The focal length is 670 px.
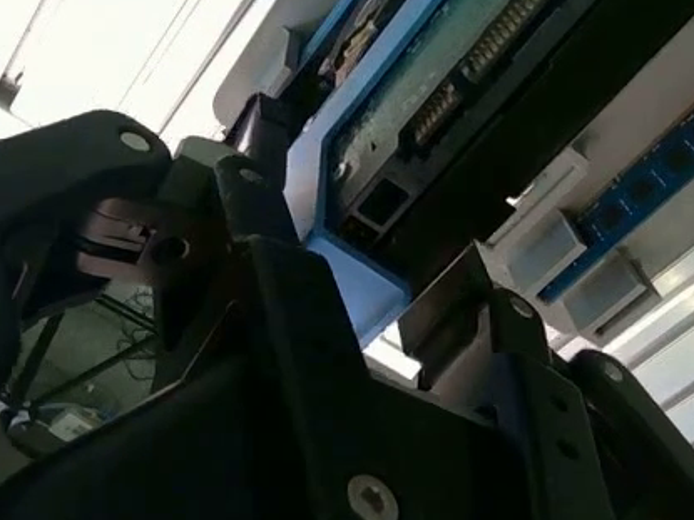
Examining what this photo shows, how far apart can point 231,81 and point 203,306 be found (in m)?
0.173

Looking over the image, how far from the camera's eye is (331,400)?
0.074 m

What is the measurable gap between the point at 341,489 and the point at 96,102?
238 millimetres

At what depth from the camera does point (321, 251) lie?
11.0 cm

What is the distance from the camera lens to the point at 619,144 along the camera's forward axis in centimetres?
27.3

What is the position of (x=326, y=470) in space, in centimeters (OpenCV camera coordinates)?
(-0.2, 2.0, 6.6)

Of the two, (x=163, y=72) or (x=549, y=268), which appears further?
(x=549, y=268)

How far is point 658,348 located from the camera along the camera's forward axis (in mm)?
351

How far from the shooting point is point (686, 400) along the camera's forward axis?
37.3 cm

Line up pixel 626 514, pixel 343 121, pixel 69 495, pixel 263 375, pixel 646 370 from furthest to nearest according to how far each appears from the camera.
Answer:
pixel 646 370
pixel 343 121
pixel 626 514
pixel 263 375
pixel 69 495

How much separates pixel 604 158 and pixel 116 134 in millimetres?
226

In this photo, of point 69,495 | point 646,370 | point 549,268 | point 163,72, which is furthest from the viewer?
point 646,370

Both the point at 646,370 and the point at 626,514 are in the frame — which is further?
the point at 646,370

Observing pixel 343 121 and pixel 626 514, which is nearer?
pixel 626 514

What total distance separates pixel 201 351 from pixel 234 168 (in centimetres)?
3.4

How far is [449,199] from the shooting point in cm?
11.2

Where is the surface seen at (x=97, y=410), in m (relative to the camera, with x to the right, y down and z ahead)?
(-0.589, 0.356, 1.555)

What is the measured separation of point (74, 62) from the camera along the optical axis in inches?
9.92

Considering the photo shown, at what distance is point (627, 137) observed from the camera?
0.888 ft

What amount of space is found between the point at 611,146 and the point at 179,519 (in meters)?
0.253

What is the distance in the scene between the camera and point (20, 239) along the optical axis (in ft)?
0.262

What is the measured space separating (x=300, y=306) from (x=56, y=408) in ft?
5.314

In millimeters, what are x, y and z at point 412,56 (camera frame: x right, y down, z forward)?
(13, -40, 127)
